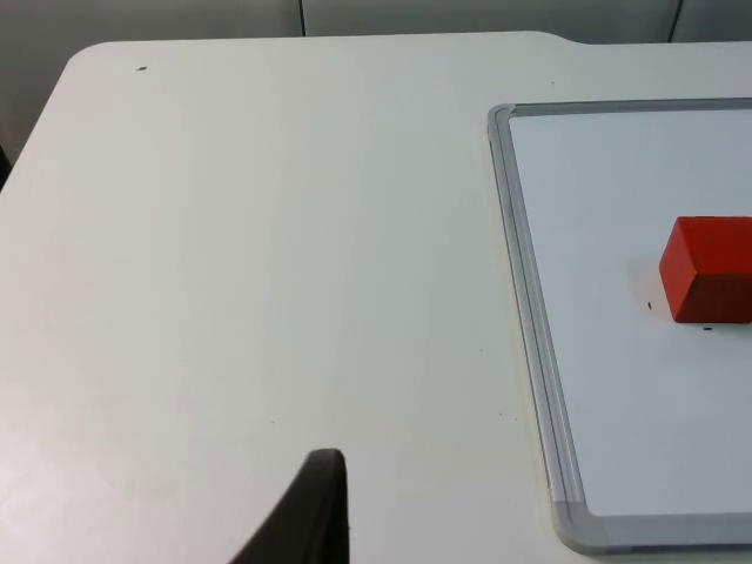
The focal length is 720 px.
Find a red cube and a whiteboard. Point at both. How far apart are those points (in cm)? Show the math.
Red cube: pixel (706, 263), depth ≈ 44.1 cm
Whiteboard: pixel (653, 388), depth ≈ 44.9 cm
Gap in the image plane ≈ 8.2 cm
Depth gap = 44.9 − 44.1 = 0.8 cm
Distance = √(gap in the image plane² + depth gap²) = √(8.2² + 0.8²) = 8.2 cm
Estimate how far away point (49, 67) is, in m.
0.837
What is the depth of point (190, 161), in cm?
61.7
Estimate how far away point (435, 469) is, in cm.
42.2
